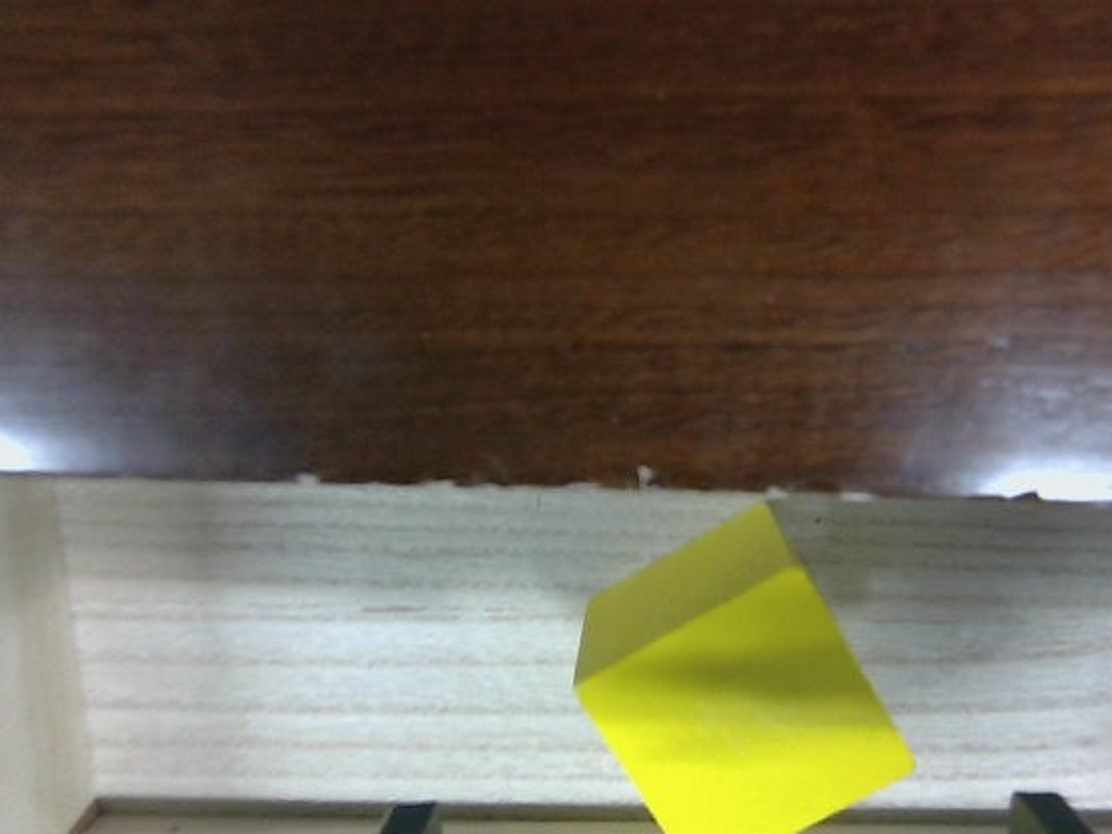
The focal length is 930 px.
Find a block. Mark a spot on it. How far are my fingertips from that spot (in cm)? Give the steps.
Where the fingertips would meet: pixel (718, 818), depth: about 16.0 cm
Block: pixel (742, 712), depth: about 17.8 cm
Forward = object depth - fingertip depth = 17.8 - 16.0 = 1.8 cm
Right of the fingertips: about 0.6 cm
Down from the fingertips: about -1.4 cm
Total distance = sqrt(forward^2 + right^2 + down^2) = sqrt(1.8^2 + 0.6^2 + (-1.4)^2) = 2.4 cm
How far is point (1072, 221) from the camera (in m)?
0.121
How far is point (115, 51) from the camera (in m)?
0.116
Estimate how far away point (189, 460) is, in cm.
12.6
